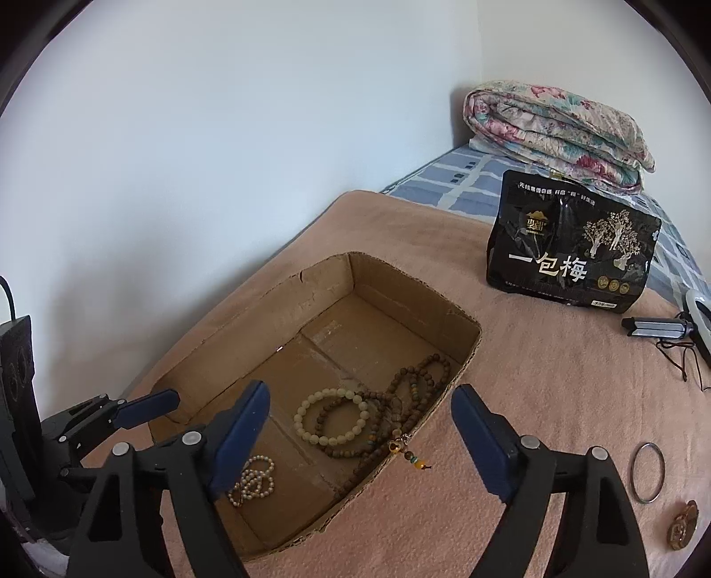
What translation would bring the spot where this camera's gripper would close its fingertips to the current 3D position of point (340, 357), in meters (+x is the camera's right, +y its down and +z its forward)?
(-0.018, 0.010, 0.131)

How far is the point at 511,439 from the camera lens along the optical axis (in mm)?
70

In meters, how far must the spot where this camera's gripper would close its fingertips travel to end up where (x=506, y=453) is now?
0.078

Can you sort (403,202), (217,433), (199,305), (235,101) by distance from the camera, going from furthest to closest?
(403,202), (199,305), (235,101), (217,433)

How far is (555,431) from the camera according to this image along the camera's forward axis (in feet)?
0.597

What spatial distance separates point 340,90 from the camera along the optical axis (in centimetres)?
37.4

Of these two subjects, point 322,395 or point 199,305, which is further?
point 199,305

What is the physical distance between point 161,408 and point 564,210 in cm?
41.9

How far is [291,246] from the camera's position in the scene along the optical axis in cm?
41.4

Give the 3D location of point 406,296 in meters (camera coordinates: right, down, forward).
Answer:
(0.047, -0.012, 0.259)

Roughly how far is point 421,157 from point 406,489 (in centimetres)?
79.5

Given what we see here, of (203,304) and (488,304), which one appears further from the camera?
(203,304)

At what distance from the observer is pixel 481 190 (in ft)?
1.797

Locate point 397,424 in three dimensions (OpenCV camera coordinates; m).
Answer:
(0.033, 0.095, 0.209)

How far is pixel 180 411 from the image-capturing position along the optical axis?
8.31 inches

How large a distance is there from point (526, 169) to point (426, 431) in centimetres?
87.4

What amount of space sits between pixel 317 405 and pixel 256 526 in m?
0.124

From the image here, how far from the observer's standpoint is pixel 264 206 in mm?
371

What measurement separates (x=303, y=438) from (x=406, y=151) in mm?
685

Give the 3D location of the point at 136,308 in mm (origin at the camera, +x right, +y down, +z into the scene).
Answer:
(-273, -1, 258)

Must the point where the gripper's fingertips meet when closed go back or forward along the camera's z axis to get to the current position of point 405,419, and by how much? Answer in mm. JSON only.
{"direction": "forward", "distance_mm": 82}

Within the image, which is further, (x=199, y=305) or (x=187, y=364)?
(x=199, y=305)

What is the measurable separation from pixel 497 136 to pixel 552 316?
78.7 cm

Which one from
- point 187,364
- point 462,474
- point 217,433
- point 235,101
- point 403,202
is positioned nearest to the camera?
point 217,433

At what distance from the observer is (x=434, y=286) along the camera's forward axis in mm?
328

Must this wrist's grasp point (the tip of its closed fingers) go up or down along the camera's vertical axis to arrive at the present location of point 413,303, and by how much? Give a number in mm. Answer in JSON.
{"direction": "up", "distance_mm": 42}

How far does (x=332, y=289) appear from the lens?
0.298m
